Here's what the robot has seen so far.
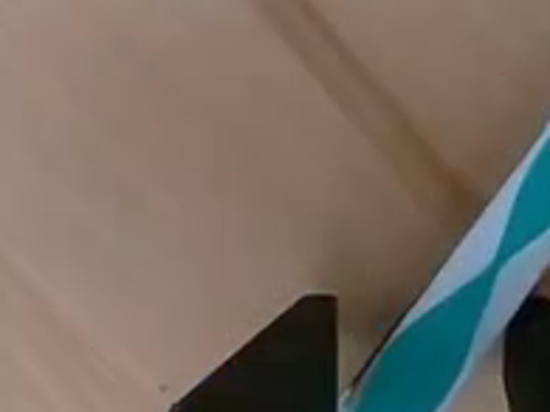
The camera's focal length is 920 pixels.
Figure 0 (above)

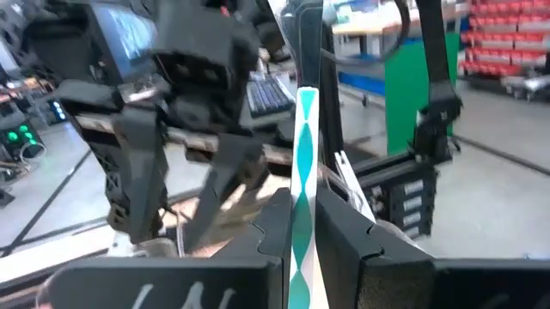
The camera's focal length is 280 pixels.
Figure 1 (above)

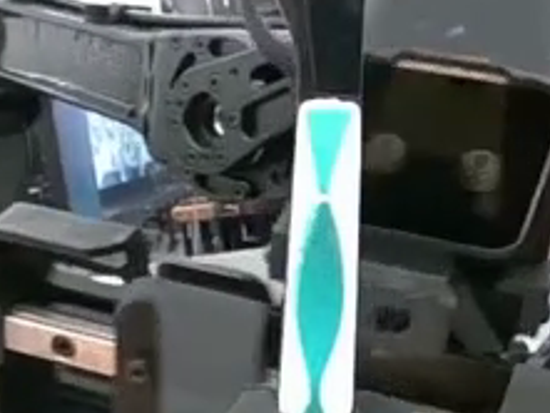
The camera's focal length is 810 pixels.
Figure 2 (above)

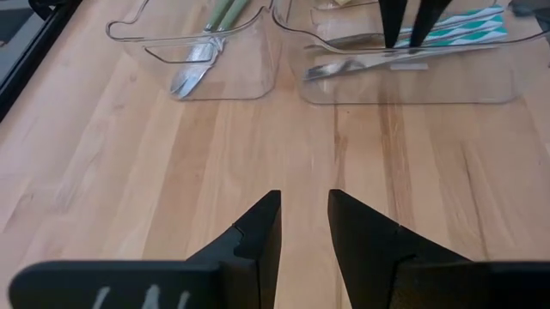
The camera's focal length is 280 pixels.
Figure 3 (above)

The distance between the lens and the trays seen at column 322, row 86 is thirty-three centimetres.
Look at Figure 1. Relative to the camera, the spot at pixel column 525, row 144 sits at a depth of two hundred seven centimetres.
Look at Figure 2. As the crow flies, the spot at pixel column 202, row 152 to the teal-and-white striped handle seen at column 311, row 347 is nineteen centimetres.
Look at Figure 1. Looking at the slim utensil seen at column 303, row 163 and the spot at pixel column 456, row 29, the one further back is the spot at pixel column 456, row 29.
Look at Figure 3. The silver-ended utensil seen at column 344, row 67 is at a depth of thirty-four centimetres.
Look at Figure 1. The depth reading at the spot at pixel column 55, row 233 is two hundred fifteen centimetres.
